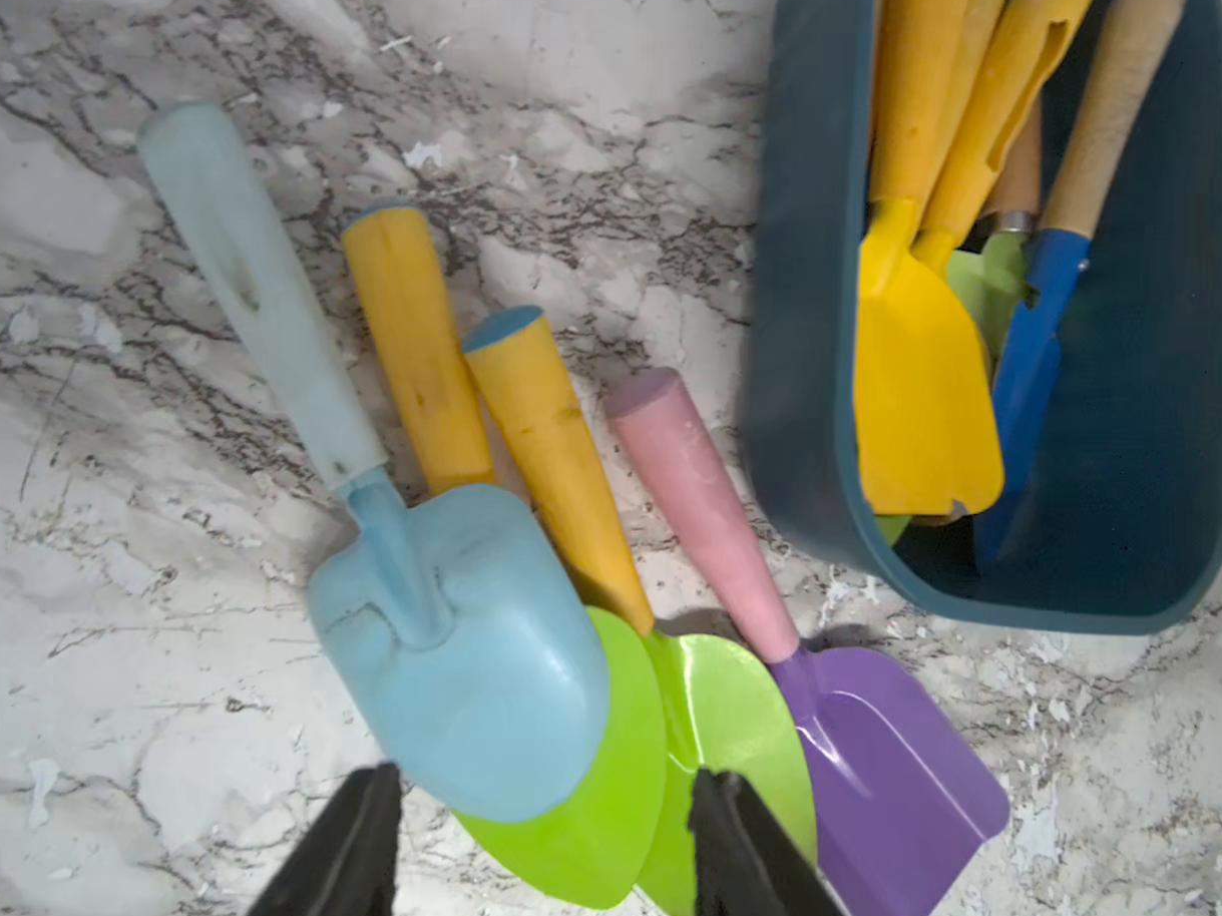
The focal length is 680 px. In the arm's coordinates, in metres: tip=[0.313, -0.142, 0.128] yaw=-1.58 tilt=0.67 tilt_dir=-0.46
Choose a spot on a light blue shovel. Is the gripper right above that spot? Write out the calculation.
Light blue shovel: at (466, 674)
Going straight down, the gripper lands at: (432, 669)
Error right in the picture ≈ 0.008 m
Error up in the picture ≈ -0.002 m
Picture right, in the arm's axes = (cos(yaw), sin(yaw)) = (cos(-1.58), sin(-1.58)) = (-0.009, -1.000)
Picture up, in the arm's axes = (-sin(yaw), cos(yaw)) = (1.000, -0.009)
Move = error right · picture right + error up · picture up = 0.008 · (-0.009, -1.000) + (-0.002) · (1.000, -0.009) = (-0.002, -0.008) m
Goal = tip + move = (0.313, -0.142) + (-0.002, -0.008) = (0.311, -0.150) m
Length of the move = √((-0.002)² + (-0.008)²) = 0.008 m
Lined up (within 0.02 m)? 0.008 < 0.02, so yes
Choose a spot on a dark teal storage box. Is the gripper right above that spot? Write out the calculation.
Dark teal storage box: at (801, 352)
Going straight down, the gripper lands at: (432, 669)
Error right in the picture ≈ 0.106 m
Error up in the picture ≈ 0.083 m
Picture right, in the arm's axes = (cos(yaw), sin(yaw)) = (cos(-1.58), sin(-1.58)) = (-0.009, -1.000)
Picture up, in the arm's axes = (-sin(yaw), cos(yaw)) = (1.000, -0.009)
Move = error right · picture right + error up · picture up = 0.106 · (-0.009, -1.000) + 0.083 · (1.000, -0.009) = (0.082, -0.107) m
Goal = tip + move = (0.313, -0.142) + (0.082, -0.107) = (0.395, -0.249) m
Length of the move = √(0.082² + (-0.107)²) = 0.135 m
Lined up (within 0.02 m)? 0.135 ≥ 0.02, so no
